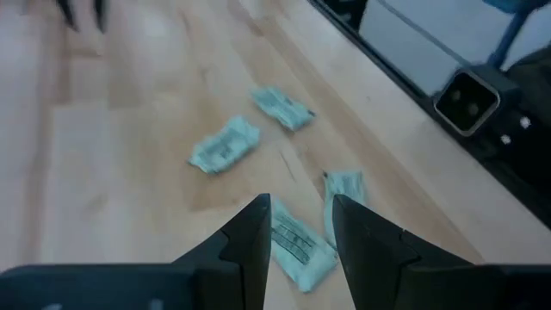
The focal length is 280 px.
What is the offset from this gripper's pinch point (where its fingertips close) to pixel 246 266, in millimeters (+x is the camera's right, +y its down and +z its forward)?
(-17, 5, -49)

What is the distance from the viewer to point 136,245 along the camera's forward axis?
170 millimetres

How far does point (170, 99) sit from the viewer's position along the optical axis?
253 millimetres

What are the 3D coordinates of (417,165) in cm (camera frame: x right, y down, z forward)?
(11.2, 0.7, 22.2)

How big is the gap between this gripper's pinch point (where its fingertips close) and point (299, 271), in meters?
0.07

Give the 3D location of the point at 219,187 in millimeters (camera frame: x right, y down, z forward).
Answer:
(-42, 21, 199)

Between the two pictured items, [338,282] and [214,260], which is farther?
[338,282]

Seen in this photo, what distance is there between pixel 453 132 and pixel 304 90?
138 mm

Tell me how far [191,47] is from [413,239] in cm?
30.7

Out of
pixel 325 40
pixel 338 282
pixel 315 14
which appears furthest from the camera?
pixel 315 14

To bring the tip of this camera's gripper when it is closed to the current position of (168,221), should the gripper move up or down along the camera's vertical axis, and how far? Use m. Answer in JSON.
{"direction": "down", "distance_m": 0.023}

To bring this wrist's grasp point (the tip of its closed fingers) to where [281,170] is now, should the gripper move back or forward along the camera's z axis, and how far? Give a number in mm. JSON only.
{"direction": "forward", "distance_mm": 102}

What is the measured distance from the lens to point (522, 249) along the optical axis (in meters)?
0.18

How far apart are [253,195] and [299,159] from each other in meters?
0.05

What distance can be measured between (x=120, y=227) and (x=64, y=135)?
0.338 ft

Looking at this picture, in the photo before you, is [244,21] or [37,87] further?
[244,21]

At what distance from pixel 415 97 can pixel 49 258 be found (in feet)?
1.04

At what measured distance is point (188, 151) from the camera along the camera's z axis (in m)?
0.22

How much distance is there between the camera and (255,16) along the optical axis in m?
0.36

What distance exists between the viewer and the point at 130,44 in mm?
305

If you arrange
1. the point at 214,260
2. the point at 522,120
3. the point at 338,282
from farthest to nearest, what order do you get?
the point at 522,120, the point at 338,282, the point at 214,260

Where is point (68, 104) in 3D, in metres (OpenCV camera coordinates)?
(-0.183, -0.046, 0.241)

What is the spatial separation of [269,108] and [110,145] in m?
0.13

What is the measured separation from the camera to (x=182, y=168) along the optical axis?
0.680ft

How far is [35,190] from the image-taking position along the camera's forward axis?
0.19 meters

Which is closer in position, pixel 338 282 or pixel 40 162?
pixel 338 282

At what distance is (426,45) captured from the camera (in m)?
0.34
